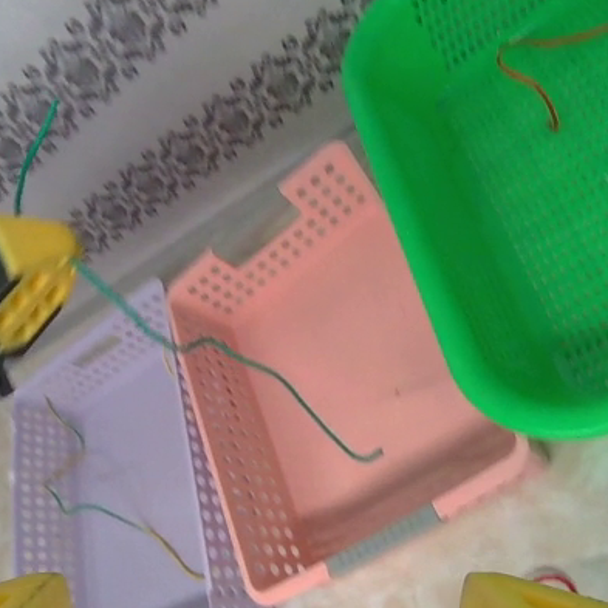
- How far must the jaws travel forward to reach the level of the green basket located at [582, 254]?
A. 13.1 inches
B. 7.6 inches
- A
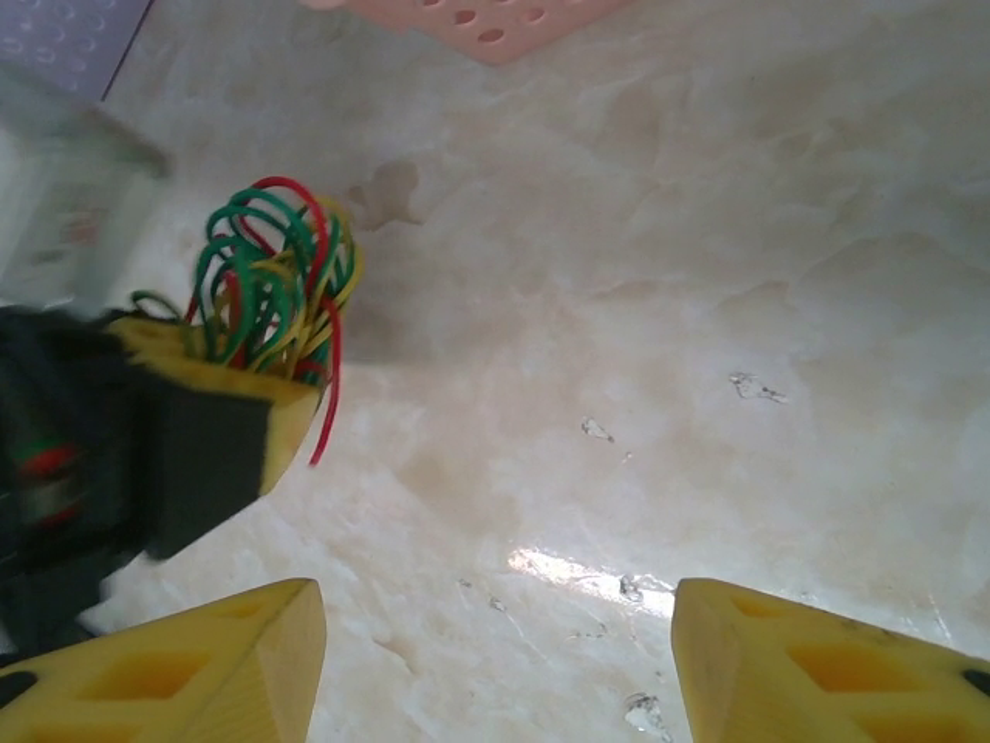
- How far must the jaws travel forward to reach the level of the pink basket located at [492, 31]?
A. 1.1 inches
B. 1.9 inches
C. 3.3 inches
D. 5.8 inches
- D
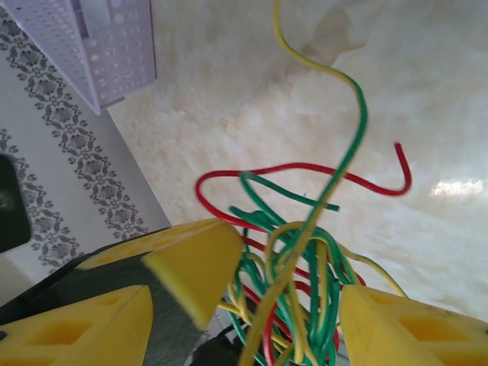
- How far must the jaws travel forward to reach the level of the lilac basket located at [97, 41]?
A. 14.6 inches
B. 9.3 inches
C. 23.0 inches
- B
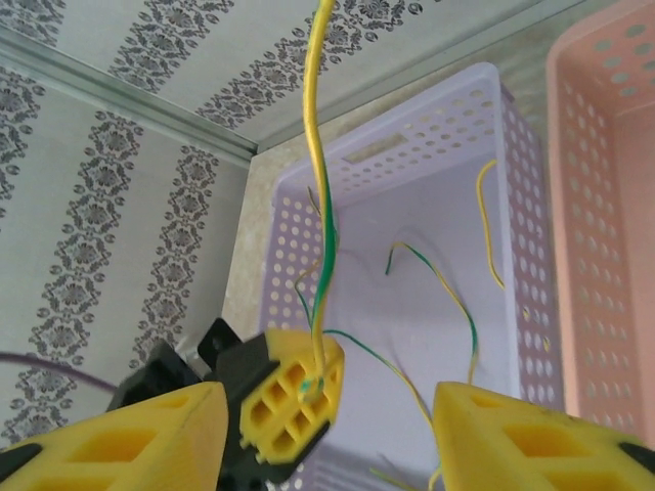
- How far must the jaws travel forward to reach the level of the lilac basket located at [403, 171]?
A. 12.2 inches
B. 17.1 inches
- A
